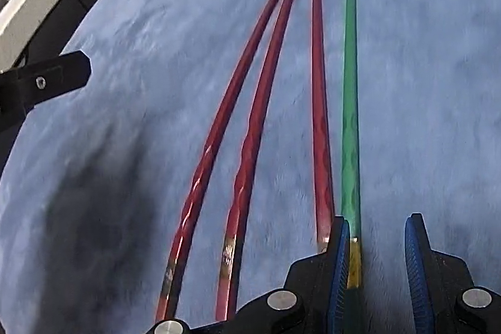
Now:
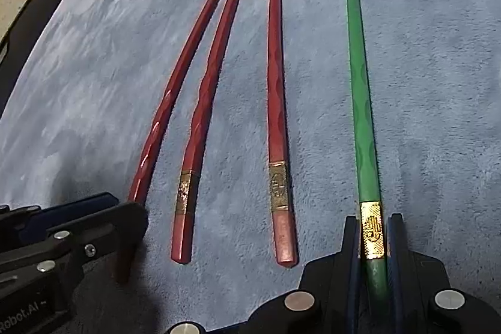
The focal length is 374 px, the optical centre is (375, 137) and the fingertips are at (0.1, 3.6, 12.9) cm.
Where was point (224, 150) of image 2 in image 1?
[270, 216]
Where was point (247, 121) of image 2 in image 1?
[294, 189]
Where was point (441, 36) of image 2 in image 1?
[487, 117]
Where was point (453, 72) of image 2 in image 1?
[497, 156]
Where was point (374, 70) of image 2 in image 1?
[421, 149]
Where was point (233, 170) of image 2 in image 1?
[280, 238]
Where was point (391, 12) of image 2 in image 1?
[438, 87]
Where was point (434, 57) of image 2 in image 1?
[479, 139]
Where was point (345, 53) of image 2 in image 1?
[392, 127]
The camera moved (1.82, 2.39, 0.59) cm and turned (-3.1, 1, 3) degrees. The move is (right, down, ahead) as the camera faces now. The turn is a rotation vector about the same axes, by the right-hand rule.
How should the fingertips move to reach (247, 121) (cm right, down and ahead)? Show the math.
Match in image 1: (294, 189)
Lens distortion: small
With the camera's turn undone = (294, 189) rotated by (3.1, -1, -3) degrees = (290, 173)
Parallax in y = 173 - 121 = 52 px
Pixels from centre = 173 - 137 = 36 px
Depth = (focal length * move down - pixels from centre * move ahead) / parallax = (374 * 2.39 - 36 * 0.59) / 52 = (893.86 - 21.24) / 52 = 872.62 / 52 = 16.8 cm
Right of the camera ≈ -6.0 cm
Down from the camera ≈ -0.7 cm
Offset = (right, down, depth) - fingertips = (-6.0, -0.7, 16.8) - (0.1, 3.6, 12.9) = (-6.1, -4.3, 3.9) cm
If I closed now, would that point be between the fingertips? no
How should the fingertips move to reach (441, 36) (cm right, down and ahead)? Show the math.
Match in image 1: (487, 117)
Lens distortion: small
With the camera's turn undone = (487, 117) rotated by (3.1, -1, -3) degrees = (479, 91)
Parallax in y = 91 - 36 = 55 px
Pixels from centre = 91 - 137 = -46 px
Depth = (focal length * move down - pixels from centre * move ahead) / parallax = (374 * 2.39 - (-46) * 0.59) / 55 = (893.86 - (-27.14)) / 55 = 921 / 55 = 16.7 cm
Right of the camera ≈ 3.1 cm
Down from the camera ≈ -4.7 cm
Offset = (right, down, depth) - fingertips = (3.1, -4.7, 16.7) - (0.1, 3.6, 12.9) = (3.0, -8.3, 3.8) cm
If I closed now, would that point be between the fingertips? no
